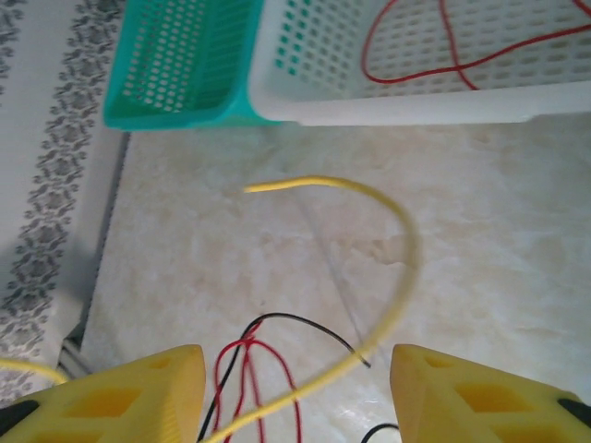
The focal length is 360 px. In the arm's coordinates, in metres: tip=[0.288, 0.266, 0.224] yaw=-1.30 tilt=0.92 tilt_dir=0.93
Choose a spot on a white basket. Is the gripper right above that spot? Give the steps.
White basket: at (307, 80)
Spot straight below the gripper: (483, 328)
Offset right in the picture ≈ -0.103 m
Offset up in the picture ≈ 0.207 m
Picture right, in the arm's axes = (cos(yaw), sin(yaw)) = (cos(-1.30), sin(-1.30)) = (0.267, -0.964)
Picture up, in the arm's axes = (-sin(yaw), cos(yaw)) = (0.964, 0.267)
Move = offset right × picture right + offset up × picture up = -0.103 × (0.267, -0.964) + 0.207 × (0.964, 0.267) = (0.172, 0.155) m
New position = tip + move = (0.288, 0.266) + (0.172, 0.155) = (0.460, 0.421) m
Length of the move = √(0.172² + 0.155²) = 0.232 m
Lined up (within 0.02 m)? 0.232 ≥ 0.02, so no
